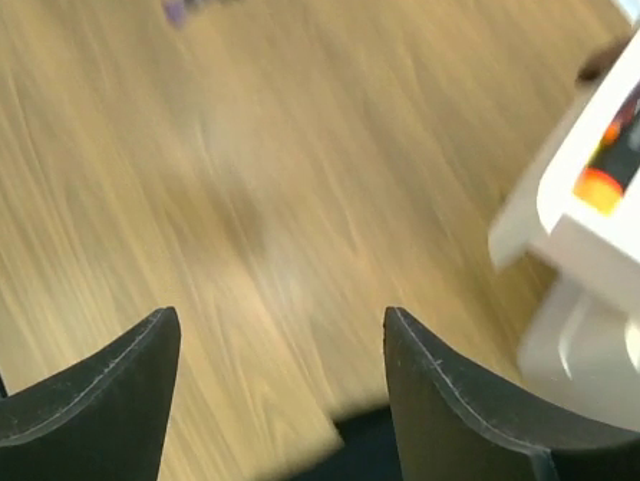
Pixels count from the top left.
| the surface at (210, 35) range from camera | 22.0 in |
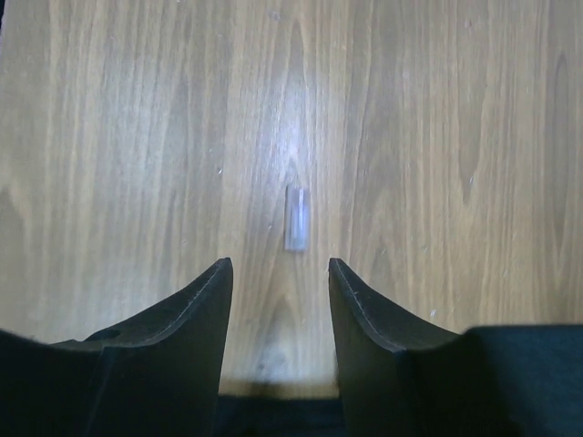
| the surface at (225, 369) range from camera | 8.8 in |
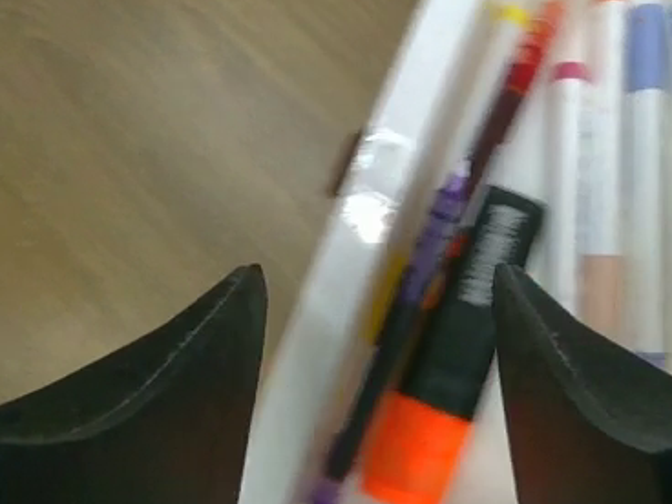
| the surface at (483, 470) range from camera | 9.1 in |
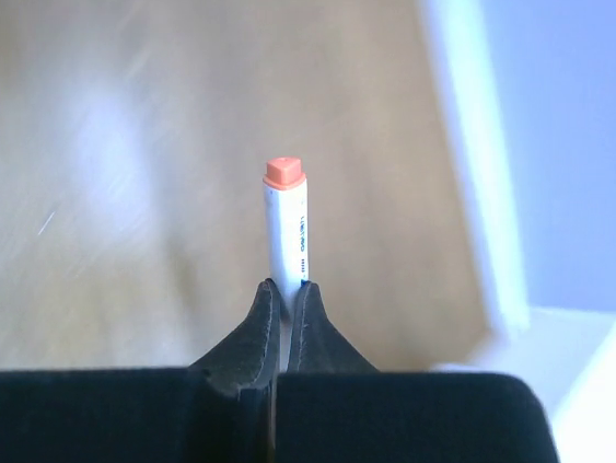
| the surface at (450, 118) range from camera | 17.4 in |
